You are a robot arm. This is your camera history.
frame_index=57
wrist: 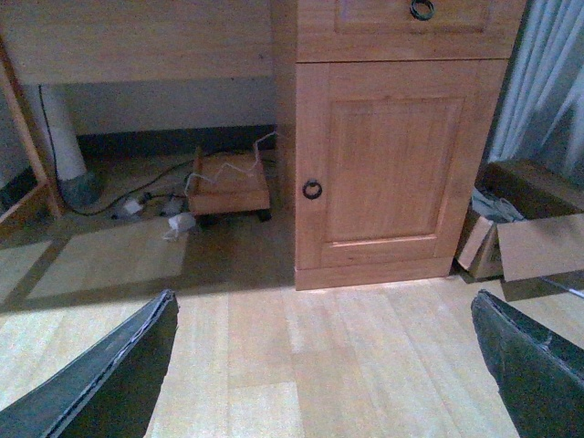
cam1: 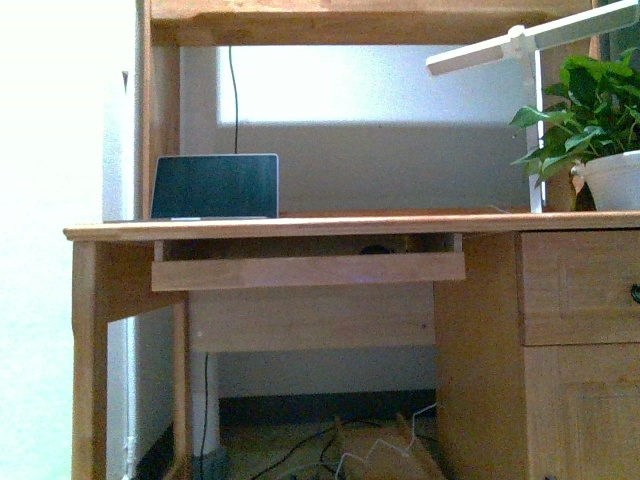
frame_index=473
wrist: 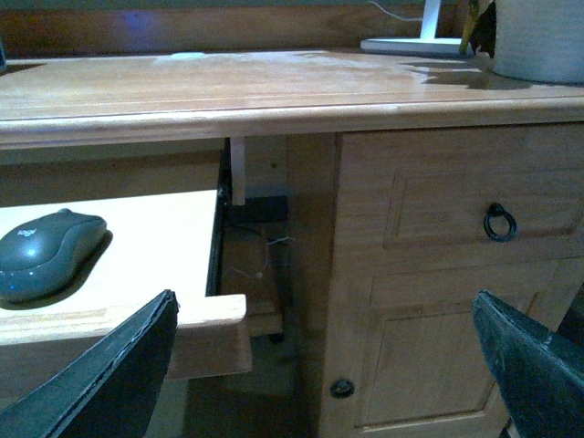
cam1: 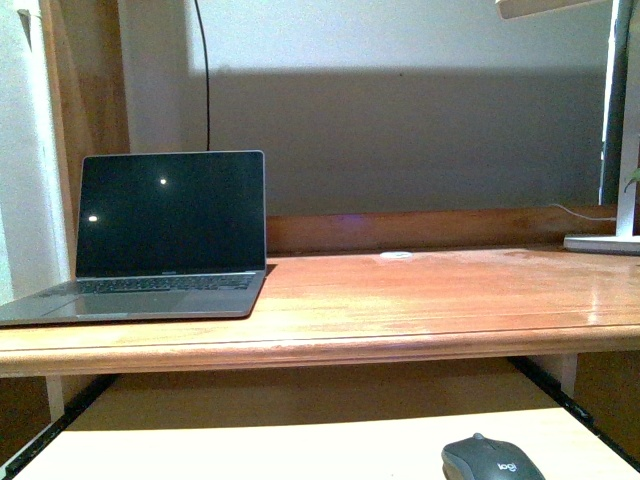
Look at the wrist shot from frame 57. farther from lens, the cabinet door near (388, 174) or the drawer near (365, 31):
the cabinet door
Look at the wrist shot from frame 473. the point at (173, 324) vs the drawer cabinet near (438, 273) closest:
the point at (173, 324)
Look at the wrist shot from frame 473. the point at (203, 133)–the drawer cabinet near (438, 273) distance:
14 inches
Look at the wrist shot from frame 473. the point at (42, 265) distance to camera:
9 inches
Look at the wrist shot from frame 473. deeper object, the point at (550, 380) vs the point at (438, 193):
the point at (438, 193)
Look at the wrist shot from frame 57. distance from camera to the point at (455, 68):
27 inches
